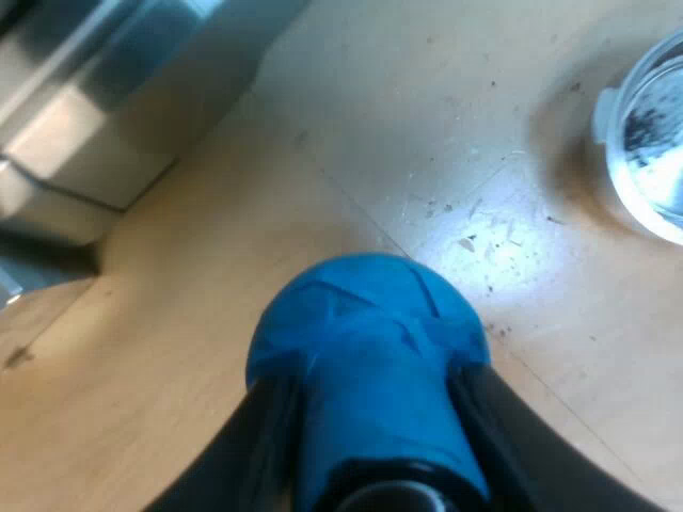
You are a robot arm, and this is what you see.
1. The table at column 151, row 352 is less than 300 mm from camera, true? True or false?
true
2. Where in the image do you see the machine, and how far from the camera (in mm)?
column 97, row 117, 153 mm
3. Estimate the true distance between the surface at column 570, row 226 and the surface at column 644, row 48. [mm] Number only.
57
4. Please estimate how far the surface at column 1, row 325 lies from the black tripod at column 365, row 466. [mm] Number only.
not in this picture
